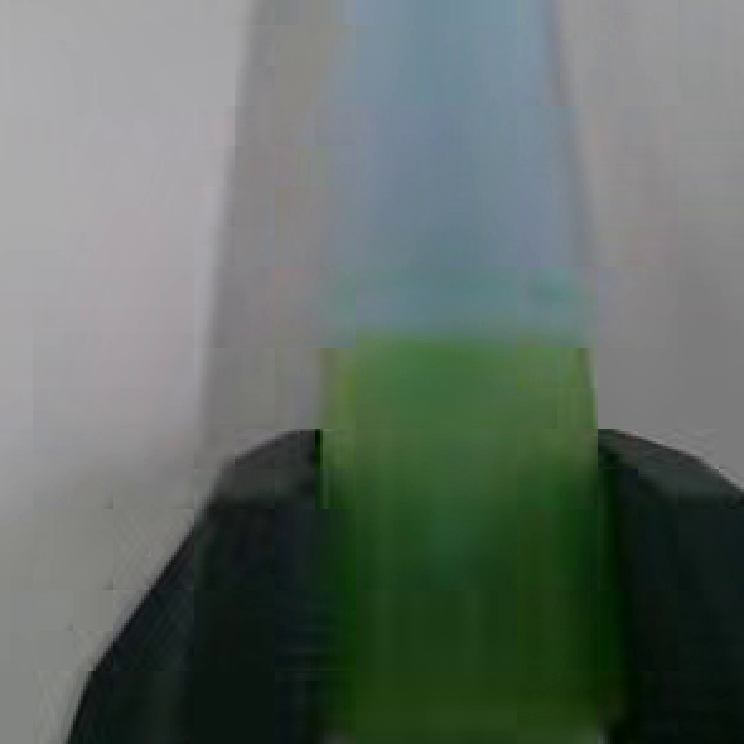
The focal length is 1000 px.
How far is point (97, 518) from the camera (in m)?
0.107
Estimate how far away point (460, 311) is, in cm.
9.3
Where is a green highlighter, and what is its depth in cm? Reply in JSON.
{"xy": [475, 614], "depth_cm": 8.1}
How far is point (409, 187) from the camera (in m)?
0.102
